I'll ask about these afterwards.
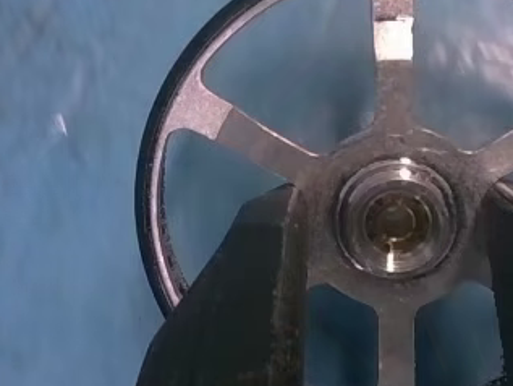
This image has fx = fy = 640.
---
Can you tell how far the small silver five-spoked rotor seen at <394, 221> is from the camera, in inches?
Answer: I'd estimate 4.0 in.
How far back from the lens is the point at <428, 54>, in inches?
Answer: Approximately 5.0 in.
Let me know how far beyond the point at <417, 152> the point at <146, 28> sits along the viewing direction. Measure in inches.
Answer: By about 1.6 in.
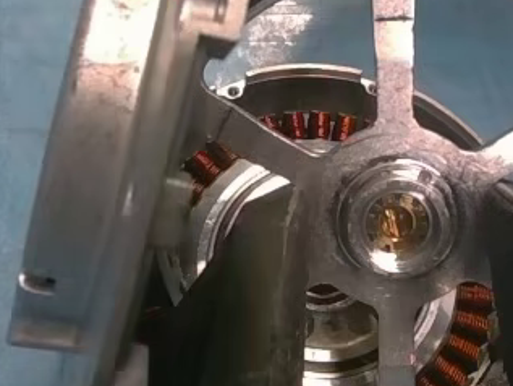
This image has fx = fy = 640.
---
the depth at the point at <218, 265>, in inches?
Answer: 3.1 in from the camera.
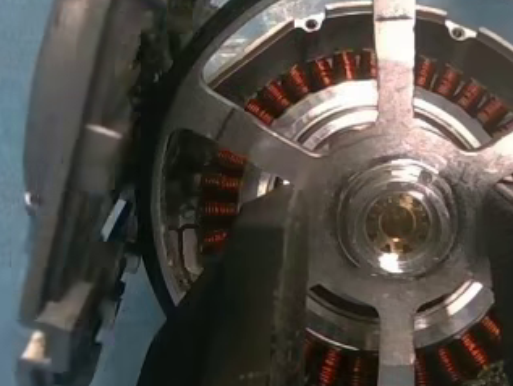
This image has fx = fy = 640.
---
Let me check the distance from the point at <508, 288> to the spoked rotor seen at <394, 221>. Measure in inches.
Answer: Roughly 0.9 in in a straight line.
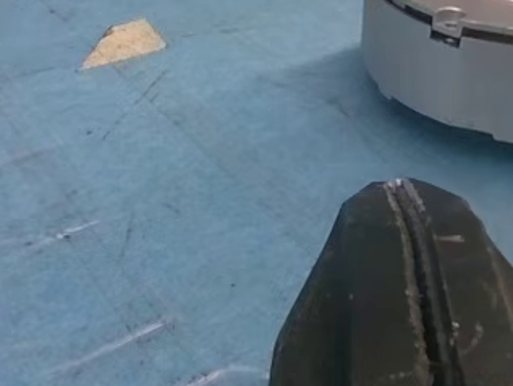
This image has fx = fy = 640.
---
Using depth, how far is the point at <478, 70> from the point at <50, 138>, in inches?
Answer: Somewhere around 4.2 in.
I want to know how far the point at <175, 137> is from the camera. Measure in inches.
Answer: Close to 6.5 in.
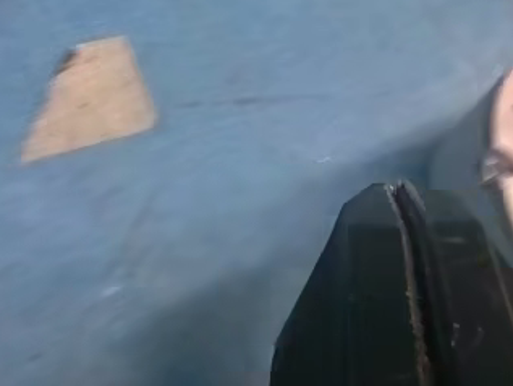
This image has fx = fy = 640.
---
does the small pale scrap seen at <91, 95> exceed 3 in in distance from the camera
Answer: yes
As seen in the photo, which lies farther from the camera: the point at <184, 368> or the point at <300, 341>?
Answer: That would be the point at <184, 368>.
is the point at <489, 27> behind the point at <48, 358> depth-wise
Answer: yes
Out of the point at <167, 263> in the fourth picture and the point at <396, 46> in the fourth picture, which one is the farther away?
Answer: The point at <396, 46> in the fourth picture, it's more distant.
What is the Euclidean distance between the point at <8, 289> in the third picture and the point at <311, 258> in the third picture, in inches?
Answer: Close to 3.4 in.
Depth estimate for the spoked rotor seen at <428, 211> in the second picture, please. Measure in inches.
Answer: Estimated at 3.9 in.
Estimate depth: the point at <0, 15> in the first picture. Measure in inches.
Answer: Its depth is about 5.8 in.
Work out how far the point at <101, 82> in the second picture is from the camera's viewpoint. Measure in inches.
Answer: I'd estimate 2.5 in.
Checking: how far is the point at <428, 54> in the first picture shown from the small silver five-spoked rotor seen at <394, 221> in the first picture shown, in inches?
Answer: Looks like 1.8 in.
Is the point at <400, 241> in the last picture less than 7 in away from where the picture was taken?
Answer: yes
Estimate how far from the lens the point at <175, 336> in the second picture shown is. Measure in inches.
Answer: I'd say 2.9 in.
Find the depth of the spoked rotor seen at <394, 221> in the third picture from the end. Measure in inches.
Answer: That's 4.0 in.
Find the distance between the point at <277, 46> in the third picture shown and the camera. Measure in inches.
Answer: Around 4.3 in.
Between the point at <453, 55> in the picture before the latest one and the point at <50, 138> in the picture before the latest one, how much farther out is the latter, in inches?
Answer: It's 1.0 in farther away.
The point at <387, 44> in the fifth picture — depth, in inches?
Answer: 7.1 in.
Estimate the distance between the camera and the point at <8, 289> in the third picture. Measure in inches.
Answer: The camera is 6.1 in from the point at <8, 289> in the third picture.
